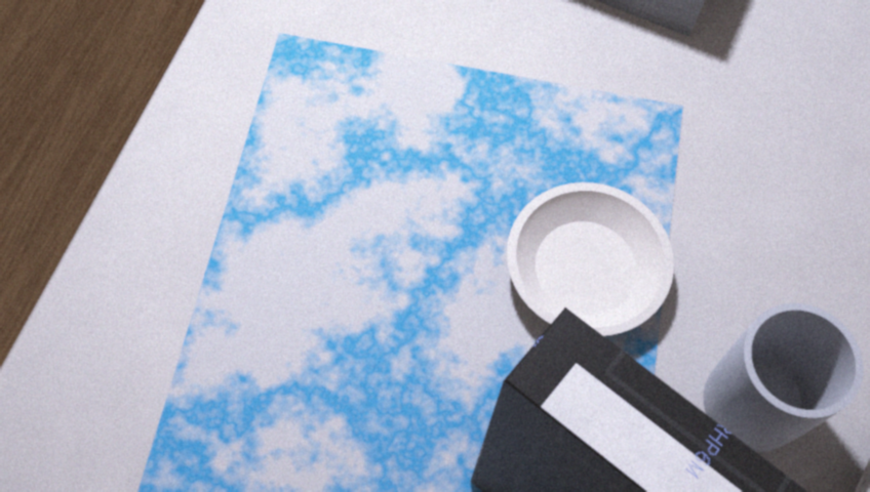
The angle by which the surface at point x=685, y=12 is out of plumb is 0°.
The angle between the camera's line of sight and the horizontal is 66°.
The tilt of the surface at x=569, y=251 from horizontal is 0°.
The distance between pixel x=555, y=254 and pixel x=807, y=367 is 13 cm.
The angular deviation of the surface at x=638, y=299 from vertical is 42°.
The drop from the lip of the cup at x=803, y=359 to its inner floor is 6 cm.
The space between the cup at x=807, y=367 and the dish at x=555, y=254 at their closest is 4 cm.
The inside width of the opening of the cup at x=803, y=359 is 4 cm.
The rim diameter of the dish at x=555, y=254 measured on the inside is 7 cm.
